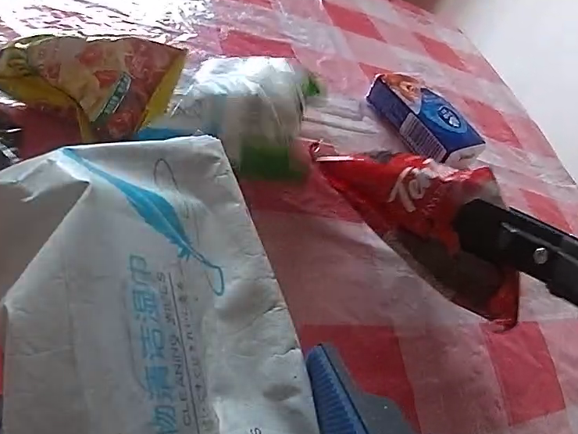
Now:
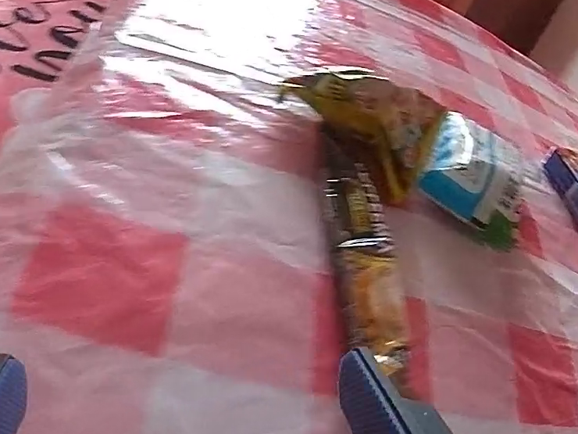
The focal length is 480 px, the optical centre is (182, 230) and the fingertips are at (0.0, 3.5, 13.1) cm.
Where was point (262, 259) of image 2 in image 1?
out of view
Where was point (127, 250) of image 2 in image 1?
out of view
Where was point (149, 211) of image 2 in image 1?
out of view
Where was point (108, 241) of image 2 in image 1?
out of view
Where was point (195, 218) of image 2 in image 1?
out of view
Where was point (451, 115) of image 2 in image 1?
[204, 59]
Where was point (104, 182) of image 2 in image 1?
out of view
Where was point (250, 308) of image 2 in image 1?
out of view
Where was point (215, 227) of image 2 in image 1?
out of view
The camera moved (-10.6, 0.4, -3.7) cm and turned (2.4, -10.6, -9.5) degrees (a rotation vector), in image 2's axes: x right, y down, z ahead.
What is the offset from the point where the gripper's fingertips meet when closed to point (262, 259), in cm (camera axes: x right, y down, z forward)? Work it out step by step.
In image 1: out of view, so can't triangulate
Estimated depth ≈ 19.6 cm
Right of the camera = (x − centre x) × depth / focal length = (262 − 182) × 19.6 / 480 = 3.3 cm
Down from the camera = (y − centre y) × depth / focal length = (259 − 230) × 19.6 / 480 = 1.2 cm
From the fingertips = (right, down, depth) − fingertips = (3.3, 1.2, 19.6) − (0.0, 3.5, 13.1) = (3.3, -2.3, 6.5) cm
Is that point where the fingertips would close? no
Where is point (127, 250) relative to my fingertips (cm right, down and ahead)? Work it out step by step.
In image 1: out of view, so can't triangulate
Estimated depth ≈ 18.6 cm
Right of the camera = (x − centre x) × depth / focal length = (127 − 182) × 18.6 / 480 = -2.1 cm
Down from the camera = (y − centre y) × depth / focal length = (250 − 230) × 18.6 / 480 = 0.8 cm
From the fingertips = (right, down, depth) − fingertips = (-2.1, 0.8, 18.6) − (0.0, 3.5, 13.1) = (-2.1, -2.7, 5.5) cm
Is that point where the fingertips would close? no
